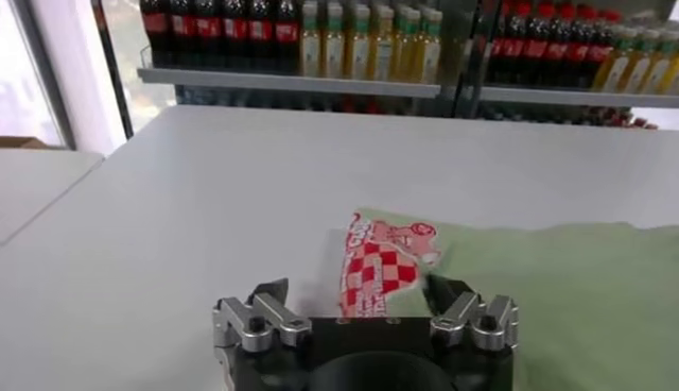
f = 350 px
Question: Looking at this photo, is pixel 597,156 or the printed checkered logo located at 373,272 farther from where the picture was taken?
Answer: pixel 597,156

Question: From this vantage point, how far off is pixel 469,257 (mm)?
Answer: 287 millimetres

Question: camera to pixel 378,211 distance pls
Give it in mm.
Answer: 330 millimetres

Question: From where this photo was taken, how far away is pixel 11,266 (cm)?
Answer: 24.4 centimetres

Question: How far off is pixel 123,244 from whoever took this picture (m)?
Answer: 0.272 metres

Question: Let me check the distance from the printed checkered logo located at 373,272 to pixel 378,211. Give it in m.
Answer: 0.103 metres

